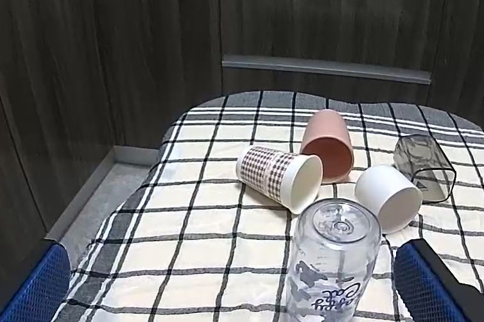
**Question:** Would the pink cup at <327, 139> mostly fit inside a crop of the image's left half?
**Answer:** no

**Question:** If a sheet were pulled sideways across the picture so it covered the patterned paper cup at <291, 180> before the white cup at <384, 188>, which side would it come from, right or left?
**Answer:** left

**Question:** Nudge the patterned paper cup at <291, 180> a little leftward in the picture: are the white cup at <384, 188> and the patterned paper cup at <291, 180> then closer together or further apart?
**Answer:** further apart

